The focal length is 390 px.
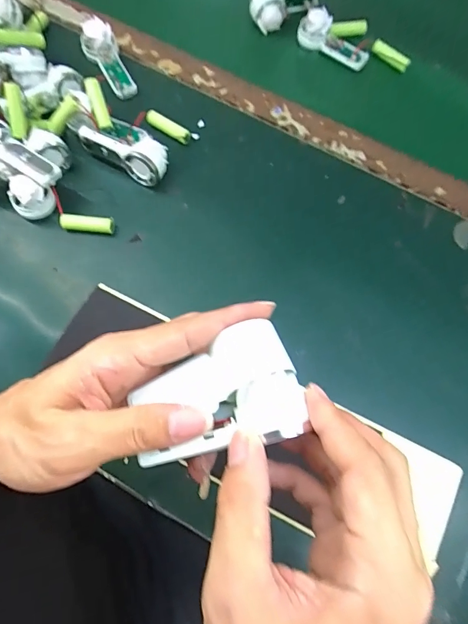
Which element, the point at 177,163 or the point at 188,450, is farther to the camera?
the point at 177,163

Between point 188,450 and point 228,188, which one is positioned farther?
point 228,188

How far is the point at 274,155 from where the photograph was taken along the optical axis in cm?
44.8

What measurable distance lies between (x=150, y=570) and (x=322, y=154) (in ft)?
1.641

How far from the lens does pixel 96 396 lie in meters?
0.204

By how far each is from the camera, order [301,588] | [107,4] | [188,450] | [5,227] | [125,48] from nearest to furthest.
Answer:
[301,588] → [188,450] → [5,227] → [125,48] → [107,4]

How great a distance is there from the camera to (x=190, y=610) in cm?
42.9

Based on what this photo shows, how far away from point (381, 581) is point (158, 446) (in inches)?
4.30

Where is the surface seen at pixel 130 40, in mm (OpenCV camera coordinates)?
(-133, -348, 502)

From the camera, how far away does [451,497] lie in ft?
1.125

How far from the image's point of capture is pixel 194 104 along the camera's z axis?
0.465 meters

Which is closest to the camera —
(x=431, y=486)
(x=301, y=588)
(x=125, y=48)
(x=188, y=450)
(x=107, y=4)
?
(x=301, y=588)

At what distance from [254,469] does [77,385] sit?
9.6 cm

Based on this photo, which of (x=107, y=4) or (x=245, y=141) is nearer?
(x=245, y=141)

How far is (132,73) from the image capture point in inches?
19.76

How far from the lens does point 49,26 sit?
0.527 m

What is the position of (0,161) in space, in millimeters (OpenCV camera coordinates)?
(-235, -151, 397)

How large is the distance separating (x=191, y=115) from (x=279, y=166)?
0.119m

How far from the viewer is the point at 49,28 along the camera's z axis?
0.526 metres

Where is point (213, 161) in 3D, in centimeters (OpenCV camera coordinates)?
(-2.4, -17.3, 45.0)

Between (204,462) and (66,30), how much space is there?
0.590 m

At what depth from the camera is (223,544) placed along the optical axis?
0.513ft

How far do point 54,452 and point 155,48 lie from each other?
1.690 ft
